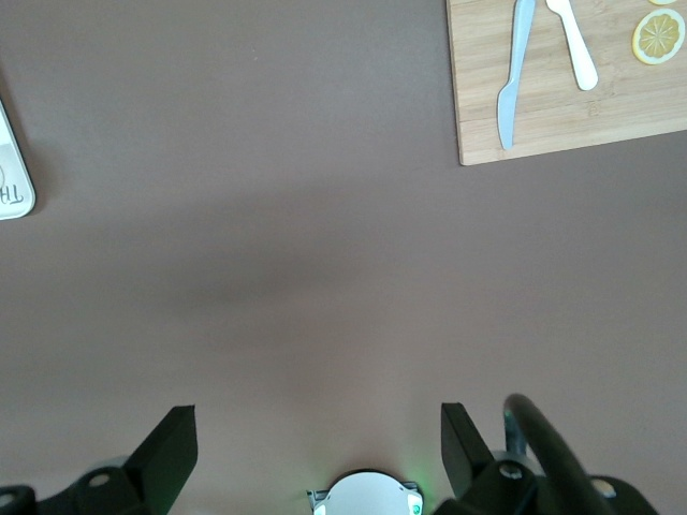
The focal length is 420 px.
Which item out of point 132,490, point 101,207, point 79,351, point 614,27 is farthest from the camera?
point 79,351

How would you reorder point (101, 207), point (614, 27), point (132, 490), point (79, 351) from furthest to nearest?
1. point (79, 351)
2. point (101, 207)
3. point (614, 27)
4. point (132, 490)

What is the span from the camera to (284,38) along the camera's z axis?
0.50 meters

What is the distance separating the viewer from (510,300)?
0.60 m

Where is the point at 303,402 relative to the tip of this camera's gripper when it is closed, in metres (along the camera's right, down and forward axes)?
(-0.057, 0.168, 0.494)

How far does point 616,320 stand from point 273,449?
0.57m

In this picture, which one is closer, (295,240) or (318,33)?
(318,33)

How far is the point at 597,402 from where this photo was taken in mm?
658

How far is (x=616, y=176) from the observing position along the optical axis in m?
0.55

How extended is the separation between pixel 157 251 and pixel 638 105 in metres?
0.67

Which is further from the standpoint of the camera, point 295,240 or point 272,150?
point 295,240

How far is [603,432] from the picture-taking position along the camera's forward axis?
0.68m

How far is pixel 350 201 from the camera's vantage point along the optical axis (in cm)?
56.2

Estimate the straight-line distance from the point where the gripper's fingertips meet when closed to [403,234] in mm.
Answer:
432

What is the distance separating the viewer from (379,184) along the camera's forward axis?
0.56 meters

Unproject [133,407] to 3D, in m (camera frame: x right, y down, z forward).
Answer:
(-0.340, 0.237, 0.661)

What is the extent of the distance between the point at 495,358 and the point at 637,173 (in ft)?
1.06

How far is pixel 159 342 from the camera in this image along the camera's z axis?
0.63 m

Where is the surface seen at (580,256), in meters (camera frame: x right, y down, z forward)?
(0.332, -0.003, 0.585)

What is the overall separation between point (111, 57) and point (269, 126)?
8.27 inches

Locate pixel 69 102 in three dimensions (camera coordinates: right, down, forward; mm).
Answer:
(-353, -200, 525)

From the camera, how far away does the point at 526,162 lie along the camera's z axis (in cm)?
54.6

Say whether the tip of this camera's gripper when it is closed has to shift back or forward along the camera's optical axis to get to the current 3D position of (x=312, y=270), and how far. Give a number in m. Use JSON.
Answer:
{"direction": "forward", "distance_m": 0.428}

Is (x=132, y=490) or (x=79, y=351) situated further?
(x=79, y=351)

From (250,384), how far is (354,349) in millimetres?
174

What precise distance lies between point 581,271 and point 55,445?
2.871 feet

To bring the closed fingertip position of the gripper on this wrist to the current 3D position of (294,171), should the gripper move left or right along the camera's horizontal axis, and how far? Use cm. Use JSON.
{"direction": "left", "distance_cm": 5.7}
